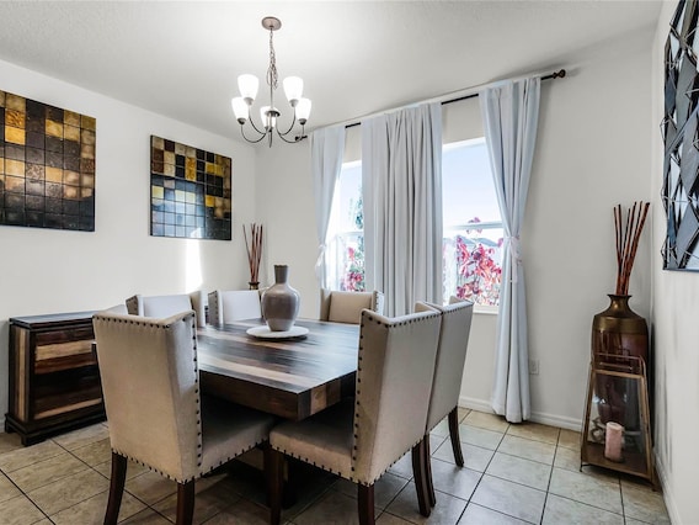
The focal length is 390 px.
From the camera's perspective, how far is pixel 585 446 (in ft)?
7.52

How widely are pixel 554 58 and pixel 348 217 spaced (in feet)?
7.18

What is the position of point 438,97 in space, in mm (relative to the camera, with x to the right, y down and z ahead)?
(757, -1404, 3363)

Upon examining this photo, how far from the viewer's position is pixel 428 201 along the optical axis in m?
3.33

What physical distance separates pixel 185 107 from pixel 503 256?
10.1ft

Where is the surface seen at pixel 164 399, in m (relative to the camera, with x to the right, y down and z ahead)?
(-0.65, 0.48, 1.34)

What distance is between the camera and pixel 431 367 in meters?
1.71

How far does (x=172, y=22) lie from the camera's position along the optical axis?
2.26 metres

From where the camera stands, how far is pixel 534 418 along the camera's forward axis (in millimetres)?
2951

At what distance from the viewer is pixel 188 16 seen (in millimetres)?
2206

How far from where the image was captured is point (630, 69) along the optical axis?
8.73 feet

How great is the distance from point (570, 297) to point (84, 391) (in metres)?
3.55

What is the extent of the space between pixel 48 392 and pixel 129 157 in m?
2.03

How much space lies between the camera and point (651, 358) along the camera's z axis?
2.51 m

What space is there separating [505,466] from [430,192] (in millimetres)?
2063

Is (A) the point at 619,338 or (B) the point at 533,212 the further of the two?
(B) the point at 533,212

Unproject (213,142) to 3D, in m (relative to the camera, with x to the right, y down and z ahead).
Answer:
(-1.50, -1.32, 4.22)

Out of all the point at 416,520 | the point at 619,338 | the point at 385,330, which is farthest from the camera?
the point at 619,338

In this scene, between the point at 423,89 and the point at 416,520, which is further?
the point at 423,89

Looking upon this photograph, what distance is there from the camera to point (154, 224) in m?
3.60

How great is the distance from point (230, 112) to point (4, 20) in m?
1.70

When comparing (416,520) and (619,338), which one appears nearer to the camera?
(416,520)

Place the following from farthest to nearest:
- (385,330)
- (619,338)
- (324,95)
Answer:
(324,95), (619,338), (385,330)
